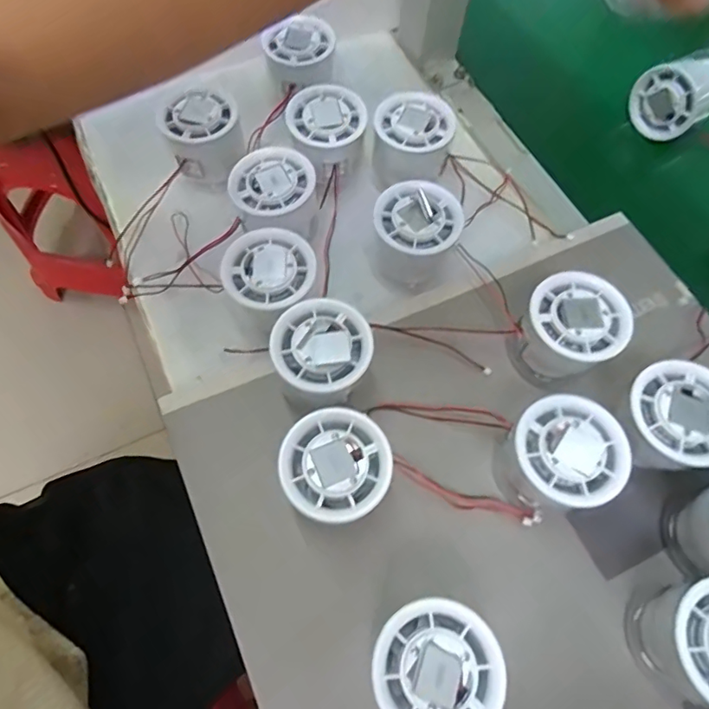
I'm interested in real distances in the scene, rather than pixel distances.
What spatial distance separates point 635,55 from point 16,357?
4.426 ft

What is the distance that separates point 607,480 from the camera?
267mm

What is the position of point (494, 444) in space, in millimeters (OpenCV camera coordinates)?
(86, 55, 316)

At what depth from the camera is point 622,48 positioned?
0.509m

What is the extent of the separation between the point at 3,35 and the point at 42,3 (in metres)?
0.022

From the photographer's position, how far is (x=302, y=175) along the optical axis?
345mm

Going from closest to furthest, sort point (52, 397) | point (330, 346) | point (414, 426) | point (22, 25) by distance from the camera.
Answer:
1. point (22, 25)
2. point (330, 346)
3. point (414, 426)
4. point (52, 397)

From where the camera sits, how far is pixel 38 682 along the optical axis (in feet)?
0.838

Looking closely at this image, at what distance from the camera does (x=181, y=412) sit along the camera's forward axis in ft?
1.057

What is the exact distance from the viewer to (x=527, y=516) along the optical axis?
0.300m

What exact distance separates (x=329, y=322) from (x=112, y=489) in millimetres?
320

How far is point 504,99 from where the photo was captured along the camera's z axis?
1.851 ft

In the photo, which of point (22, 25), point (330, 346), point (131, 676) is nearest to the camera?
point (22, 25)

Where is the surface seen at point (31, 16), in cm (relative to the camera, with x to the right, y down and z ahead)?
(-12.2, -12.7, 19.0)

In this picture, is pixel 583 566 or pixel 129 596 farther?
pixel 129 596

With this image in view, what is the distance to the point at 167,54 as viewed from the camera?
22.9 centimetres

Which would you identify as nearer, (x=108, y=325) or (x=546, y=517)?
(x=546, y=517)

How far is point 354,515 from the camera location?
25.5 centimetres

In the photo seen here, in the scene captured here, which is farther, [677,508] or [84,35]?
[677,508]

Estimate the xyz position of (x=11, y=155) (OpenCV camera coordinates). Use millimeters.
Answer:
(-570, -331, 836)

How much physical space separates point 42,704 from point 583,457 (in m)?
0.302

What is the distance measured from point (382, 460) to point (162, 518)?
27.9 cm

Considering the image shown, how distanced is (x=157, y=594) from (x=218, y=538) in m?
0.201
